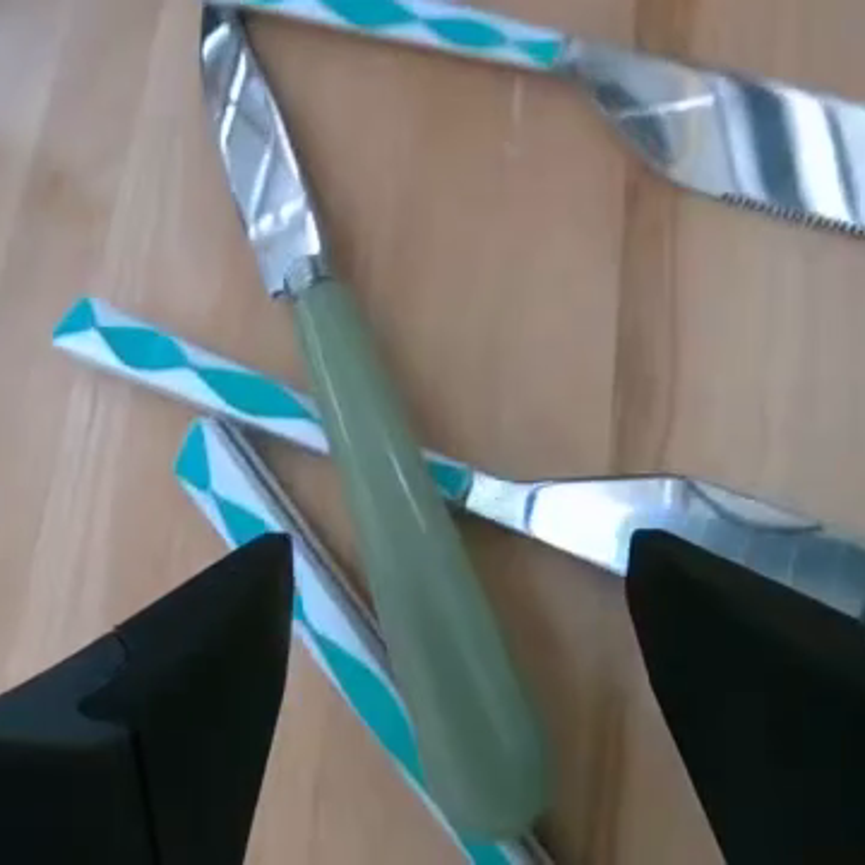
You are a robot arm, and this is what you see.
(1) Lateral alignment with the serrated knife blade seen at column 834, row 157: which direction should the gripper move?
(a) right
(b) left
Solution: (a) right
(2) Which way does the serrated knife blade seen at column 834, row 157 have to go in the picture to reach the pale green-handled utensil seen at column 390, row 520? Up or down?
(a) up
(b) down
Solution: (b) down
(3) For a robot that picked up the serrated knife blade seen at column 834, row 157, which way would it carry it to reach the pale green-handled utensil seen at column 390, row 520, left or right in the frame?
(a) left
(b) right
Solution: (a) left
